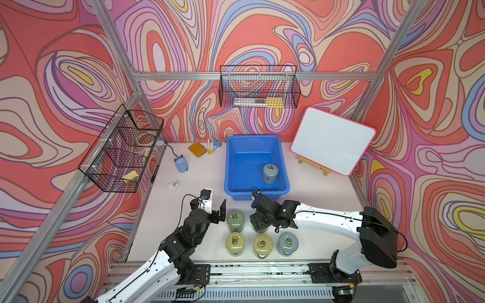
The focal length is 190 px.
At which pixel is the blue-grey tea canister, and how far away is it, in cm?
(287, 243), 74.0 cm
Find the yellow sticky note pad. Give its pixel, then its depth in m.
(197, 148), 1.181 m
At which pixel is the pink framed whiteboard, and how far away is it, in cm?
(338, 148), 97.4 cm
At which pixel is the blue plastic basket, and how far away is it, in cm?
(246, 157), 117.6 cm
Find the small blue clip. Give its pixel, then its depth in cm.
(217, 144), 121.2 cm
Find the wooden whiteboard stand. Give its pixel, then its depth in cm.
(326, 172), 102.6 cm
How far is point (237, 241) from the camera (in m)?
0.74
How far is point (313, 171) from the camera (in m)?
1.08
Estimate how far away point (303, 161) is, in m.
1.10
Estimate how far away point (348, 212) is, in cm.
48.9
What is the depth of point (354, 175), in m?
1.12
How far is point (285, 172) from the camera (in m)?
0.93
